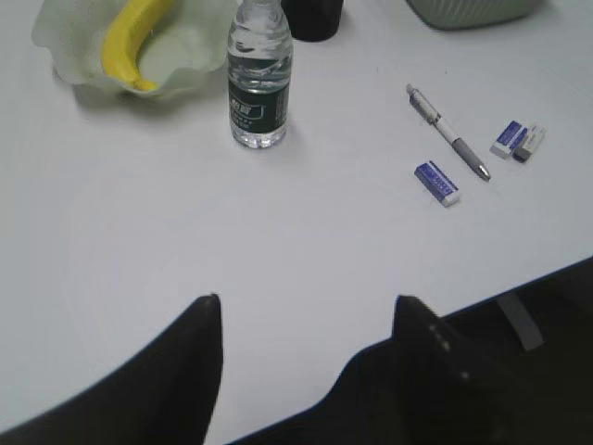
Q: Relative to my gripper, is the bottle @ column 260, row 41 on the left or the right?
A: left
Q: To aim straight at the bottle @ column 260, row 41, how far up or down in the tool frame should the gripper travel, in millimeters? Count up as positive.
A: 67
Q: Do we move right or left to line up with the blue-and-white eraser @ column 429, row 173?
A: right
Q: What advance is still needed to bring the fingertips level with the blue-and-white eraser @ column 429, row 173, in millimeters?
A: 346
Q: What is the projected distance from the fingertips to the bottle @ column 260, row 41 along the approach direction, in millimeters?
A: 300
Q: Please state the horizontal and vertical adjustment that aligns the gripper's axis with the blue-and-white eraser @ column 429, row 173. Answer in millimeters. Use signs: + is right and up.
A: 130, -60
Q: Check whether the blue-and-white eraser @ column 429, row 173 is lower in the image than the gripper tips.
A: no
